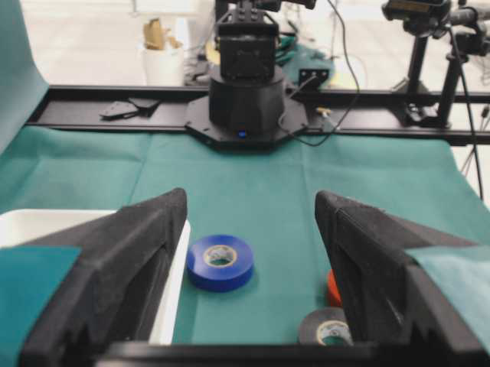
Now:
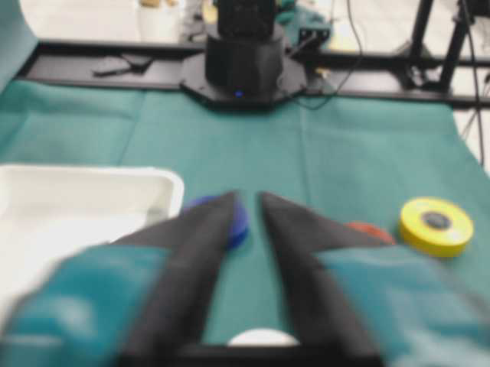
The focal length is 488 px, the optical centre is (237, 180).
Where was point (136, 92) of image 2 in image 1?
[143, 135]
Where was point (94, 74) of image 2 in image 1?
[103, 118]
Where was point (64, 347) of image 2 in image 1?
on the gripper
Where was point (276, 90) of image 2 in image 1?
[278, 130]
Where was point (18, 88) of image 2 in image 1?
[30, 133]
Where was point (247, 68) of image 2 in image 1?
[250, 109]
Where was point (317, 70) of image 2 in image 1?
[317, 109]
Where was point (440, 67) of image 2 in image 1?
[437, 103]
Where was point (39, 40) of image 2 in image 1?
[50, 86]
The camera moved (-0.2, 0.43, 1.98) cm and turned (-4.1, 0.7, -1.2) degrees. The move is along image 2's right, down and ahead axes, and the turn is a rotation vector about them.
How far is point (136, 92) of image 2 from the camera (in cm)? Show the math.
Same point in image 1: (143, 135)
Lens distortion: small
Without the rotation = (143, 135) rotated by (4.1, -0.7, 1.2) degrees = (137, 97)
Disparity in y = 97 - 92 = 5 px, too small to triangulate
Depth ~ 77.5 cm
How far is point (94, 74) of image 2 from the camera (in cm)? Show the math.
Same point in image 1: (103, 118)
Lens distortion: small
Without the rotation = (103, 118) rotated by (4.1, -0.7, 1.2) degrees = (97, 79)
Disparity in y = 79 - 74 = 5 px, too small to triangulate
Depth ~ 81.8 cm
